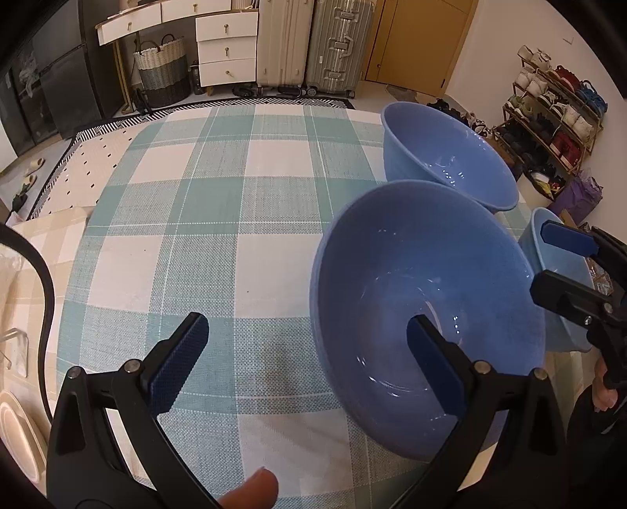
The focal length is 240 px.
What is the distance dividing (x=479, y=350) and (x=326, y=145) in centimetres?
32.7

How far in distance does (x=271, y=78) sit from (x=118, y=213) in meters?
1.66

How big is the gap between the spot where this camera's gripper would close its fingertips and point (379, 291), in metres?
0.09

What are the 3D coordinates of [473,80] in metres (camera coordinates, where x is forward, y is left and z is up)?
(1.677, -1.808, 1.817)

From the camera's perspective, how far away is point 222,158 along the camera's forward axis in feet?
0.98

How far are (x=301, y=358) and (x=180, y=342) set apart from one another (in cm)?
12.4

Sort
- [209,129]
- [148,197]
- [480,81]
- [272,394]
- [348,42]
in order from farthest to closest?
1. [480,81]
2. [348,42]
3. [209,129]
4. [148,197]
5. [272,394]

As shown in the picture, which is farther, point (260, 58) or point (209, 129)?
point (260, 58)

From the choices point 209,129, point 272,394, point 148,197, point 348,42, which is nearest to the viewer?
point 272,394

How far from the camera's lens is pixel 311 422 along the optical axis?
15.3 centimetres

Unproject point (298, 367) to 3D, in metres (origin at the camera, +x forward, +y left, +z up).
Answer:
(0.177, 0.008, -0.098)

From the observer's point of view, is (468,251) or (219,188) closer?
(468,251)

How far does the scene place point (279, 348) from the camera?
7.22 inches

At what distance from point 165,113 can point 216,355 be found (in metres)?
1.79

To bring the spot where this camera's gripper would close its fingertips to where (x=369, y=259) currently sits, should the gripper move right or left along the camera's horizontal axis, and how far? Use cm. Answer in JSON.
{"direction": "right", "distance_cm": 4.7}

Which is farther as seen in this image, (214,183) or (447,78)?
(447,78)

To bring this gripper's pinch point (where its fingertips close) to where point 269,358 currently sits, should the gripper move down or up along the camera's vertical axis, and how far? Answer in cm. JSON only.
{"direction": "down", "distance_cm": 5.6}

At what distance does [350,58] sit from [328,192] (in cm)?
170.2

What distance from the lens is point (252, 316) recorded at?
19.5 centimetres

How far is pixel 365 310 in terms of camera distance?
0.614 ft

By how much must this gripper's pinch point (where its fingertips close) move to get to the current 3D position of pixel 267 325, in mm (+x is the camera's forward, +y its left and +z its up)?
(62, 34, -32)

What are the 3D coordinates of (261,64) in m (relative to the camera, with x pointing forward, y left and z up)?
(1.296, 0.320, 1.253)

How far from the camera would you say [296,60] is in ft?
4.32

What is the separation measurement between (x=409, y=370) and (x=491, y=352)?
7.9 cm

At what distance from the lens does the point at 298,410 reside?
15.7 centimetres

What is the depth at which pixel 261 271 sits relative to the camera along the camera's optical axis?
21.9 centimetres

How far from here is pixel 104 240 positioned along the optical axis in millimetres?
208
